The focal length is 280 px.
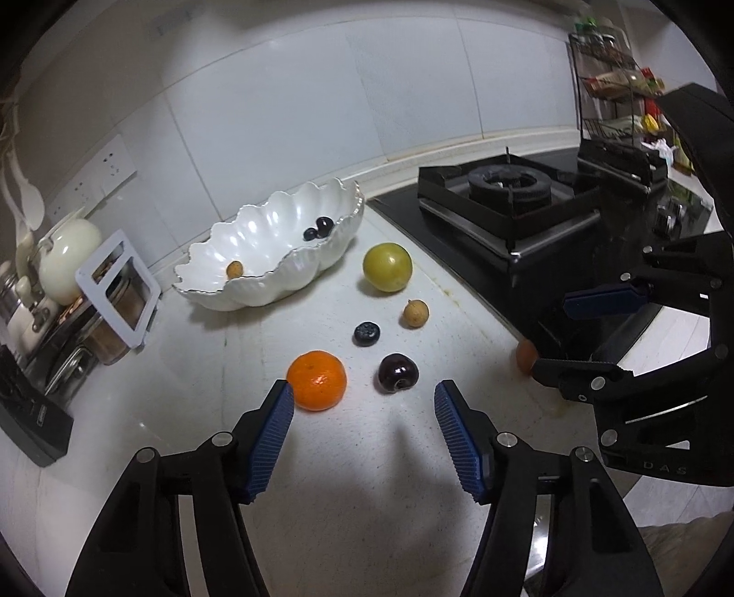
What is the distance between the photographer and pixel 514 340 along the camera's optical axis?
0.656 feet

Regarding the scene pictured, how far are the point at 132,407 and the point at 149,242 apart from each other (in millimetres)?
333

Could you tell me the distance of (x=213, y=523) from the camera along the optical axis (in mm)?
43

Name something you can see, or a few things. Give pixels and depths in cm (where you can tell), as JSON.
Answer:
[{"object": "orange mandarin", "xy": [317, 380], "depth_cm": 18.8}, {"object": "scalloped white ceramic bowl", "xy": [275, 256]}]

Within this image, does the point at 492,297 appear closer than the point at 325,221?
Yes

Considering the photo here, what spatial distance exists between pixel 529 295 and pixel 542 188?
0.557 ft

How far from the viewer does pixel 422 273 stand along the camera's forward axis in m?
0.29

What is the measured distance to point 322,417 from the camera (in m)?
0.20

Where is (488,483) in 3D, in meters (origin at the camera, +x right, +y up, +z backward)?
(0.035, -0.047, -0.062)

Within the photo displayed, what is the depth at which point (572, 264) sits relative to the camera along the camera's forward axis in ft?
0.76

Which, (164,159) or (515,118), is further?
(515,118)

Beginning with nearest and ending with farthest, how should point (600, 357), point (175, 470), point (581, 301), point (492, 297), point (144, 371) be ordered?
point (175, 470)
point (581, 301)
point (600, 357)
point (492, 297)
point (144, 371)

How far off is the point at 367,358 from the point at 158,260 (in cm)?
49.6

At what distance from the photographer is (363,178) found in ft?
1.63

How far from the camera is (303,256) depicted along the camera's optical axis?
0.26 metres

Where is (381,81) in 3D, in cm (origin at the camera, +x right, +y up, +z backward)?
(3.4, 42.7, -39.5)

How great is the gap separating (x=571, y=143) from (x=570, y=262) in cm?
68.5

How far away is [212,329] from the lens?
325 mm
